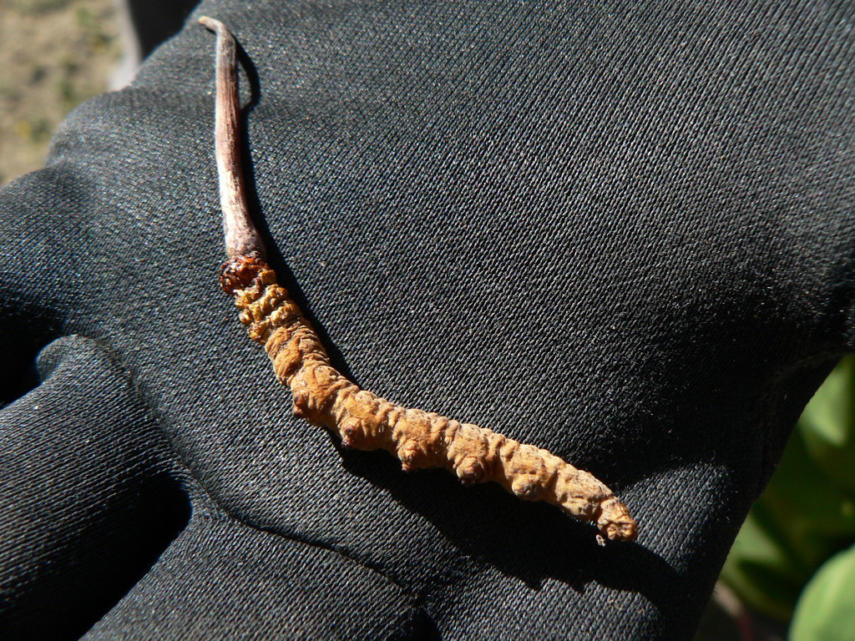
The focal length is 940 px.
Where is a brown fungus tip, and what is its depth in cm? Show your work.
Position in the image: (230, 150)
Edge pixels: (218, 21), (242, 254)
Apparent span = √((242 - 218)² + (254 - 21)²) = 234 px
Actual span ≈ 2.4 cm
Depth = focal length × actual span / apparent span = 940 × 2.4 / 234 = 9.6 cm
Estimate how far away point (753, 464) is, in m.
0.092
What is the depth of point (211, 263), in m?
0.096
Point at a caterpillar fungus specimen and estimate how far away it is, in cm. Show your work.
Position in the image: (357, 401)
Edge pixels: (204, 22), (631, 538)
Apparent span = √((631 - 204)² + (538 - 22)²) = 670 px
Actual span ≈ 6.4 cm
Depth = focal length × actual span / apparent span = 940 × 6.4 / 670 = 9.0 cm
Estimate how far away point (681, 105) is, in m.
0.090
